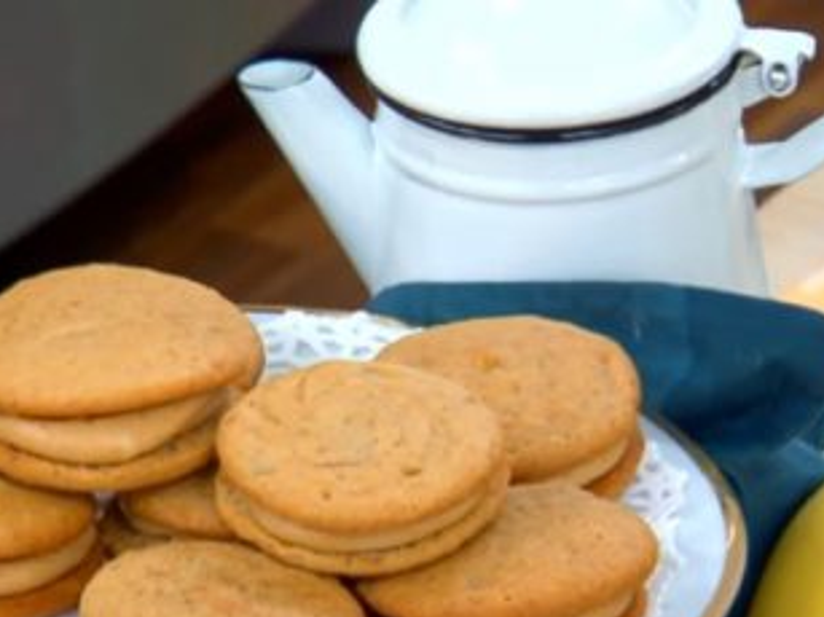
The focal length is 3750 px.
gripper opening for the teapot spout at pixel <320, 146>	1.0 inches.
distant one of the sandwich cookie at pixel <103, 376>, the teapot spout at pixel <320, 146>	The teapot spout.
